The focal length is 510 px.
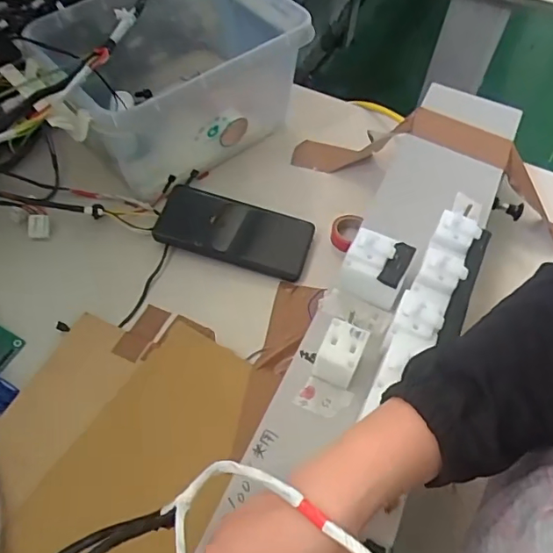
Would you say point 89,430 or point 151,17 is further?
point 151,17

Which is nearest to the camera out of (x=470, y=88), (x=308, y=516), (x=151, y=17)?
(x=308, y=516)

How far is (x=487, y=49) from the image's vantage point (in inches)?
41.06

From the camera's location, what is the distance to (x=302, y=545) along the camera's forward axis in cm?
25.3

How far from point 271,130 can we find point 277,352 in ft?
0.991

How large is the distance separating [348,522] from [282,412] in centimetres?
14.6

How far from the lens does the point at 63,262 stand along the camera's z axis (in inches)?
22.30

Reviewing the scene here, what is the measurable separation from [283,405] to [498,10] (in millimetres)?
956

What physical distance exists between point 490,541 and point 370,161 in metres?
0.444

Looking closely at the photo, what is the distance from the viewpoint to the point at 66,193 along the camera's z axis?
0.602 metres

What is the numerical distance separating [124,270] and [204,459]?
22.8cm

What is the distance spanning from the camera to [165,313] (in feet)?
1.714

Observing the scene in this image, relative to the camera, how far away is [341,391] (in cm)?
40.2

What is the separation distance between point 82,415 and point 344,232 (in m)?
0.335

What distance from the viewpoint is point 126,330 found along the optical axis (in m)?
0.508

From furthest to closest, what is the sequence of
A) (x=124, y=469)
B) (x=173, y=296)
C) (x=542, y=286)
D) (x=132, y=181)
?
(x=132, y=181), (x=173, y=296), (x=124, y=469), (x=542, y=286)

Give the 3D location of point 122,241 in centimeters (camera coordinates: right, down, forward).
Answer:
(-17.1, -3.9, 56.8)

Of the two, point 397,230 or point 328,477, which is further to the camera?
point 397,230

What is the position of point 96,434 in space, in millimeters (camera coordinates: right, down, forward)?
(-157, 138, 446)

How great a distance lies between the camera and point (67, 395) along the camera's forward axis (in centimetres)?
46.4

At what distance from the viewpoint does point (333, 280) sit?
0.549 m

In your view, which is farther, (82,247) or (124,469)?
(82,247)

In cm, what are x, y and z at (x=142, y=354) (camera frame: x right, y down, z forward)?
(-12.8, 7.5, 49.0)
